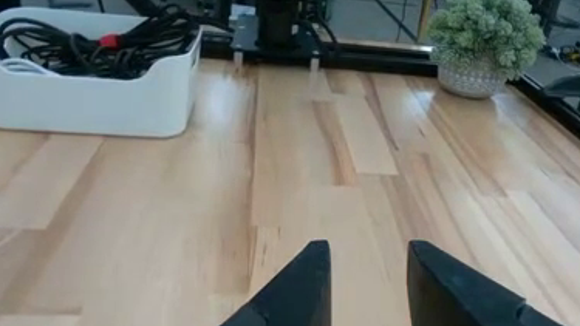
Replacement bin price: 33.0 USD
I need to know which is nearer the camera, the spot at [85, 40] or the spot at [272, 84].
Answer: the spot at [85, 40]
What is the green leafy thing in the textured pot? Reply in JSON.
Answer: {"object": "potted plant"}
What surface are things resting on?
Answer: They are resting on a light wooden tabletop with visible grain.
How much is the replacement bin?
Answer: 33.0 USD
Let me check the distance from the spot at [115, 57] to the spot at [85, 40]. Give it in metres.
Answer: 0.037m
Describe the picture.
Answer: A mostly empty wooden surface holds a white bin of black cables and a small potted plant at the back, with two dark gripper fingers in the foreground.
